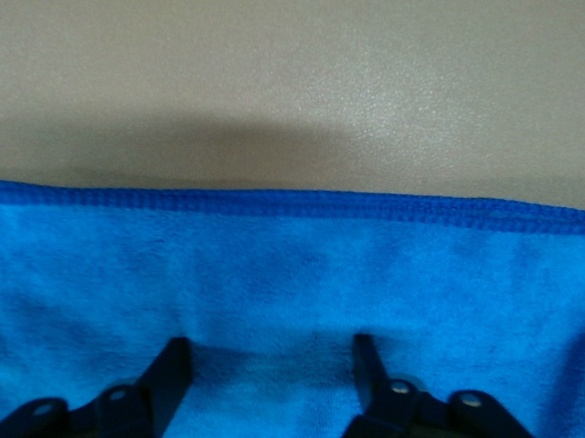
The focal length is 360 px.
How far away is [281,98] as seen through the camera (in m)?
0.12

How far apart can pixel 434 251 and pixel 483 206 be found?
0.03m

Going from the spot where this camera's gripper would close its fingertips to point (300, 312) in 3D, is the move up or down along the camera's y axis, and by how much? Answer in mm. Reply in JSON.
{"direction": "up", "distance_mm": 23}

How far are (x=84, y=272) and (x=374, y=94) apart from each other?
5.01 inches

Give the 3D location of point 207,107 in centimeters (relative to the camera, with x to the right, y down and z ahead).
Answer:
(-3.0, -3.9, 12.2)

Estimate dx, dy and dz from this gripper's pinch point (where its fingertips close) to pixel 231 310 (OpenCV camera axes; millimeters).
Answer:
(-14, -24, -24)

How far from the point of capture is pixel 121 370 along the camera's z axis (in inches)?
5.77

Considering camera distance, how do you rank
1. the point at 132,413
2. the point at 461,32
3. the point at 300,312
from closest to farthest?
1. the point at 132,413
2. the point at 461,32
3. the point at 300,312

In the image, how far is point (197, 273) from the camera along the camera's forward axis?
0.14 m

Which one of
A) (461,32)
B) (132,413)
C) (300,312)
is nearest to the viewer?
(132,413)

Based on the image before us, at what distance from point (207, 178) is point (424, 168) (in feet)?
0.26

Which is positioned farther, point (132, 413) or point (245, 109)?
point (245, 109)

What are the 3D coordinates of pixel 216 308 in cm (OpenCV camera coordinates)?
(-3.1, 3.5, 14.0)

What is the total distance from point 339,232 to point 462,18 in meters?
0.08

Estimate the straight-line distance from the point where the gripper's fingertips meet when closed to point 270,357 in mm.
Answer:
19

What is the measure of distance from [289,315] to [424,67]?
0.10 meters

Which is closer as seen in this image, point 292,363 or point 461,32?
point 461,32

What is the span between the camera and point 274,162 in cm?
12.7

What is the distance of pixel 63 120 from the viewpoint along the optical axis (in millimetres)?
123

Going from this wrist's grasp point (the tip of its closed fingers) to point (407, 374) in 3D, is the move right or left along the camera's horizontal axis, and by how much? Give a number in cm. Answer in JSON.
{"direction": "right", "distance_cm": 5.8}

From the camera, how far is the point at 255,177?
0.13 metres

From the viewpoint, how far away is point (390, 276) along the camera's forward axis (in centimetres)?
13.7

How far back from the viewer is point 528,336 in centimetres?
14.4

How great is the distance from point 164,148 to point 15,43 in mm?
58

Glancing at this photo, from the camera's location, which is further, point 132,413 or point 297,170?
point 297,170

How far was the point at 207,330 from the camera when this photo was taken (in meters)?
0.14

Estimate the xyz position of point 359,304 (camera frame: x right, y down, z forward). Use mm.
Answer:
(26, 33, 140)
